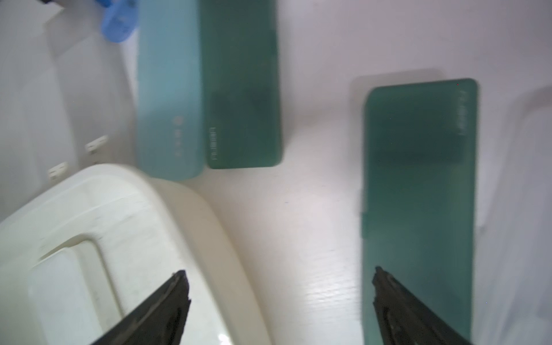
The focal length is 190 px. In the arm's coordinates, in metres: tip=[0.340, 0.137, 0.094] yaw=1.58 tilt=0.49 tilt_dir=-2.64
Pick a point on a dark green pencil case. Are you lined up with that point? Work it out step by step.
Dark green pencil case: pixel (418, 194)
Going straight down, the gripper lands at: (300, 226)
Error right in the image ≈ 0.086 m
Error up in the image ≈ 0.034 m
Image right, in the arm's axes = (cos(yaw), sin(yaw)) = (cos(1.58), sin(1.58)) = (-0.009, 1.000)
Image up, in the arm's axes = (-sin(yaw), cos(yaw)) = (-1.000, -0.009)
Move = error right · image right + error up · image up = 0.086 · (-0.009, 1.000) + 0.034 · (-1.000, -0.009) = (-0.035, 0.086) m
New position = tip + move = (0.340, 0.137) + (-0.035, 0.086) = (0.305, 0.223) m
Distance to move = √((-0.035)² + 0.086²) = 0.093 m
Lined up (within 0.02 m)? 0.093 ≥ 0.02, so no
